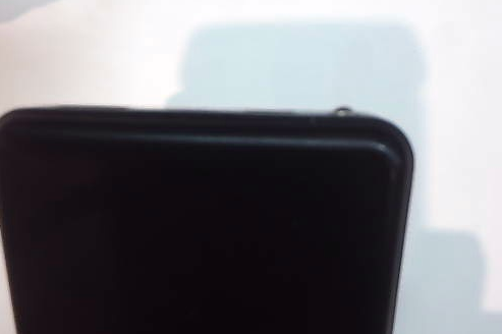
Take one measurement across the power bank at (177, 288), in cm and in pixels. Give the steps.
True span ≈ 6.5 cm
Opposite edges: (10, 288), (397, 288)
Apparent span = 397 - 10 = 387 px
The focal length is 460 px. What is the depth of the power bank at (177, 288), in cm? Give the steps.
Distance from the camera = focal length · true span / apparent span = 460 · 6.5 / 387 = 7.7 cm
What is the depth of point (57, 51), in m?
0.170
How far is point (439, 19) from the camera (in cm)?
15.9
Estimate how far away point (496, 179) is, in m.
0.164
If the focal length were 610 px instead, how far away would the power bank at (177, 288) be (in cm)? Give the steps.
Distance from the camera = focal length · true span / apparent span = 610 · 6.5 / 387 = 10.2 cm
